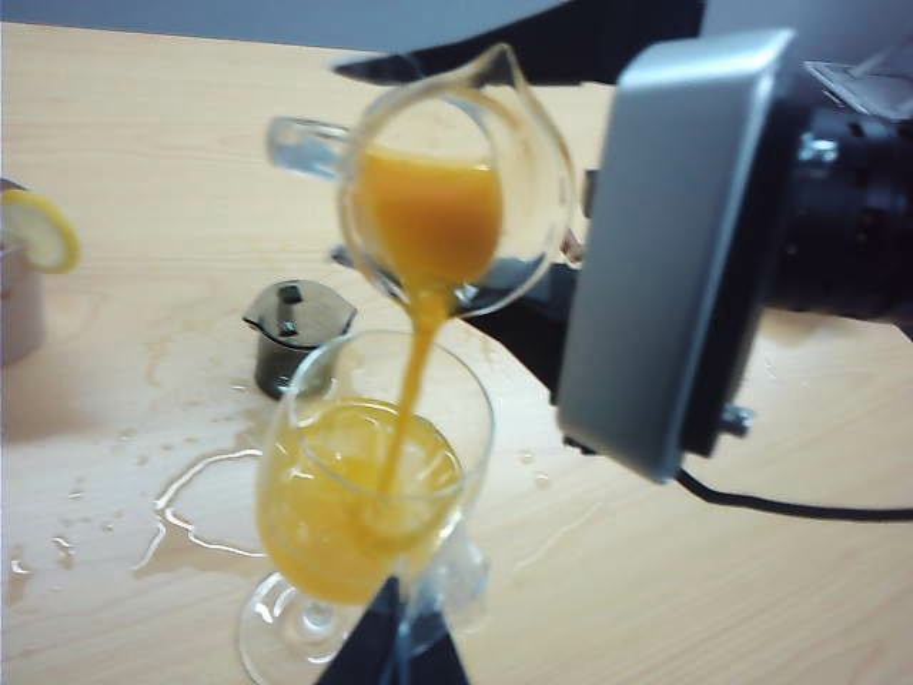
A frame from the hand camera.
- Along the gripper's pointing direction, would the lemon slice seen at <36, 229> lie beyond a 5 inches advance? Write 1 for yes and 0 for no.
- 1
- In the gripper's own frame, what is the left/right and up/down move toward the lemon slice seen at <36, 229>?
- 8 inches to the left, 1 inch down.
